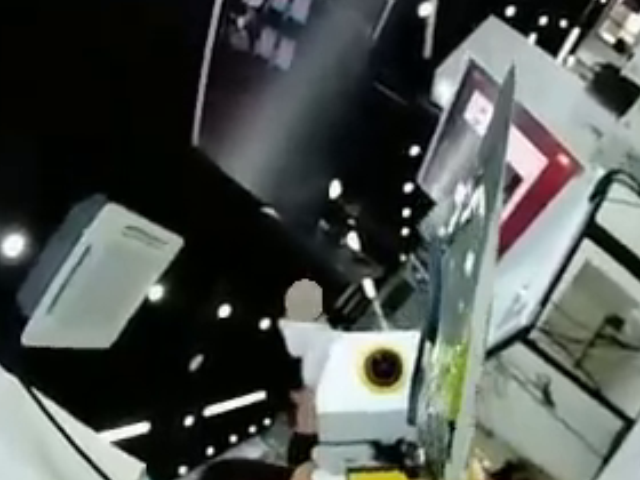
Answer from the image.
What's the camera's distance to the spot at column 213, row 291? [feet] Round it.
15

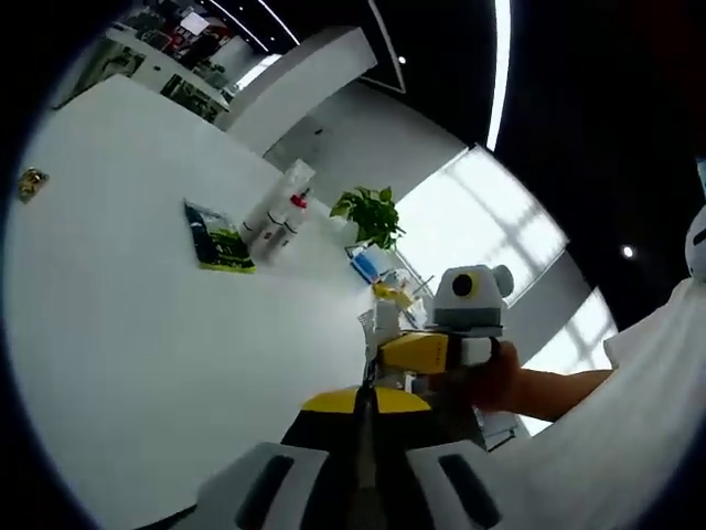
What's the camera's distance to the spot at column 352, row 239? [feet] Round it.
4

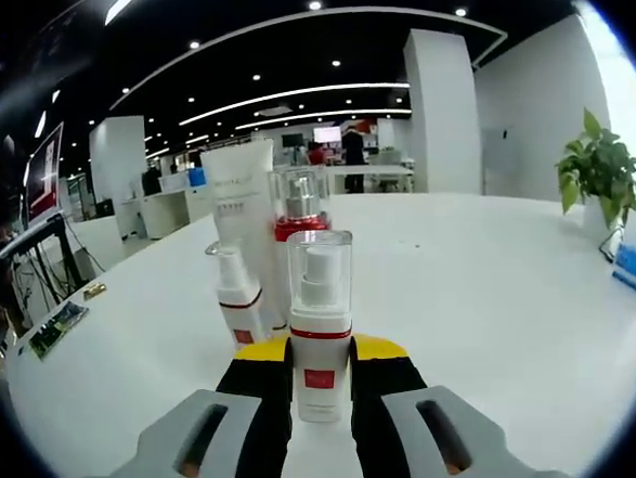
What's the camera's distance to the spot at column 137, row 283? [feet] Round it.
1

